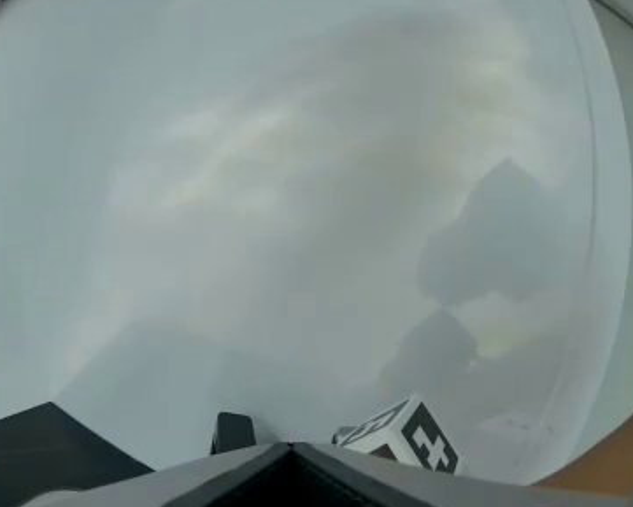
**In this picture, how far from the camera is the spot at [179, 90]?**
About 39.1 centimetres

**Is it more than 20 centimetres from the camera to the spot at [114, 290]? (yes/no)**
Yes

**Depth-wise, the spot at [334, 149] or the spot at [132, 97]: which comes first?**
The spot at [334, 149]

